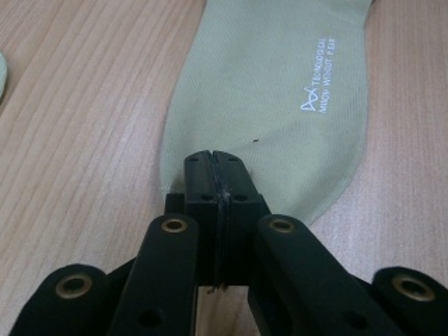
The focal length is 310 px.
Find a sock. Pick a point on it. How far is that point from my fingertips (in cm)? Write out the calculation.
Where the fingertips would meet: pixel (208, 188), depth ~ 11.4 cm
Sock: pixel (269, 102), depth ~ 11.6 cm
Forward = object depth - fingertip depth = 11.6 - 11.4 = 0.2 cm
Right of the fingertips ~ 2.4 cm
Down from the fingertips ~ -3.2 cm
Straight-line distance = sqrt(forward**2 + right**2 + down**2) = sqrt(0.2**2 + 2.4**2 + (-3.2)**2) = 4.0 cm
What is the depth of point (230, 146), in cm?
10.5
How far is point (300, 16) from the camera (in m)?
0.149
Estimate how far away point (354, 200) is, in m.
0.109
